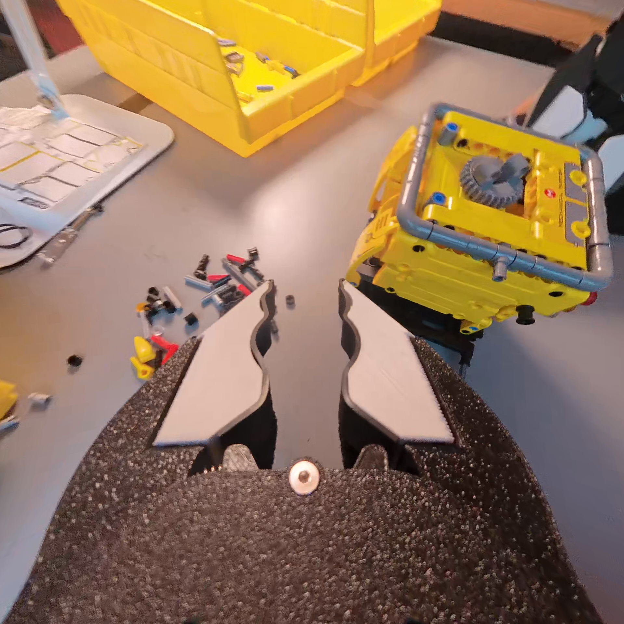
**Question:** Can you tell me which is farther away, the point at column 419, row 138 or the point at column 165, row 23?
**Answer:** point at column 165, row 23

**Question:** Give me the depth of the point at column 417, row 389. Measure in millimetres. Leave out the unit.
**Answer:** 76

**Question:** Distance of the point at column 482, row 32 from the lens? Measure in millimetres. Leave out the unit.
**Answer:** 463

